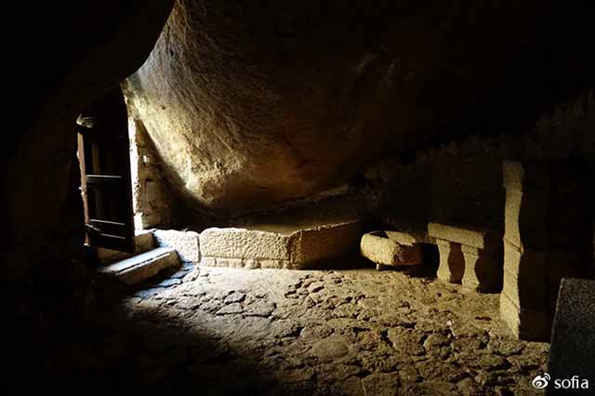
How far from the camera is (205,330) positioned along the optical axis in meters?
3.60

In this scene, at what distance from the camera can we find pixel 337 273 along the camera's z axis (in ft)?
16.8

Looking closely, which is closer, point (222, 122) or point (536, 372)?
point (536, 372)

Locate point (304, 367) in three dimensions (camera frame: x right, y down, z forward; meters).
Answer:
(0.05, 1.27, 2.98)

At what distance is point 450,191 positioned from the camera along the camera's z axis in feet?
16.9

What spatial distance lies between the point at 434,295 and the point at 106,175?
157 inches

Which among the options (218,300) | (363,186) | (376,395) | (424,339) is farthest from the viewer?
(363,186)

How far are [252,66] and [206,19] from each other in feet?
2.07

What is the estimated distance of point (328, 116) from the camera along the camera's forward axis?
4773mm

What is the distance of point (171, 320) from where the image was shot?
3.84 meters

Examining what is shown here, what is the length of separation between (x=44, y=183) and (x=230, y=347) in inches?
73.4

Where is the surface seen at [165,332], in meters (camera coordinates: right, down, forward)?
(-1.19, 1.20, 3.57)

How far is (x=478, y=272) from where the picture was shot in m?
4.37

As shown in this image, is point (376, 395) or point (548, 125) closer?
point (376, 395)

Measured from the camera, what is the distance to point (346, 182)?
6.11 m

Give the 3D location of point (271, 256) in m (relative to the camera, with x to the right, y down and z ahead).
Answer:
(-0.34, 0.78, 5.34)

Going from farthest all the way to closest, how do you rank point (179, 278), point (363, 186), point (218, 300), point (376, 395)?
point (363, 186)
point (179, 278)
point (218, 300)
point (376, 395)

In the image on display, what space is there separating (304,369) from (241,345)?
2.10 ft

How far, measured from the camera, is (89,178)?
15.2 ft

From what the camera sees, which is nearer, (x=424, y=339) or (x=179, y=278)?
(x=424, y=339)

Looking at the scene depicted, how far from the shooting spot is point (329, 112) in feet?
15.5

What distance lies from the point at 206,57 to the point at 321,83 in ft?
4.03

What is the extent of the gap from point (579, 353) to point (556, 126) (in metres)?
3.10
